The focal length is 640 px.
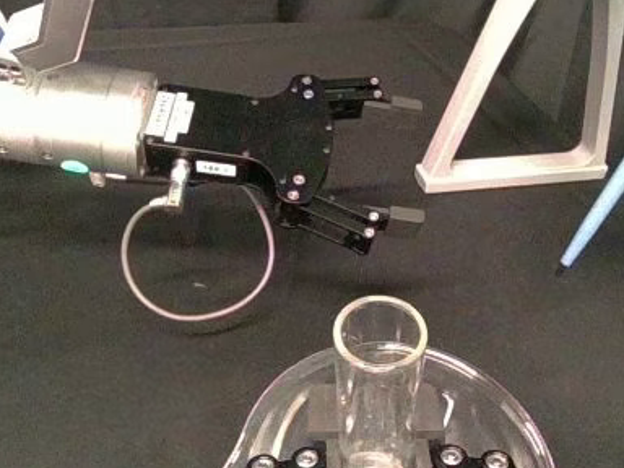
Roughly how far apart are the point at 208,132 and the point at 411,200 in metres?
0.209

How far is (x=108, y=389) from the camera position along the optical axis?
0.347 meters

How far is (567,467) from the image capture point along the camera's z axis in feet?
1.077

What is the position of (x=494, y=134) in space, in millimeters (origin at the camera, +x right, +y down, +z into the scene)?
(168, -92, 582)

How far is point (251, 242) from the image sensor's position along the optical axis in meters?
0.441

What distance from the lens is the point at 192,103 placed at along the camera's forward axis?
339mm

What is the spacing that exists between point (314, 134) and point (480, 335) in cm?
16.2

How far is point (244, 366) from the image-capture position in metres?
0.363

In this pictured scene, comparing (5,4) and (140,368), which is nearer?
(140,368)

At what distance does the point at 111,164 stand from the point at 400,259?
0.672 feet

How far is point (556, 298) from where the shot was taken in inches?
16.54

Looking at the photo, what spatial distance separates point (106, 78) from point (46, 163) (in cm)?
5.6

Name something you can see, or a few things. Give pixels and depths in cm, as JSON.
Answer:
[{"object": "test tube", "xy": [377, 374], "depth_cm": 13.0}]

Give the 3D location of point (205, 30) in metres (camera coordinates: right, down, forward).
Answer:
(-0.121, -0.232, 0.719)

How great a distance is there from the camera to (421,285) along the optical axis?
0.422m

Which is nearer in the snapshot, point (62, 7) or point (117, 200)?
point (62, 7)

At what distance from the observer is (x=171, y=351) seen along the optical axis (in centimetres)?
36.8

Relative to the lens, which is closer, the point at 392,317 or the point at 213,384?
the point at 392,317
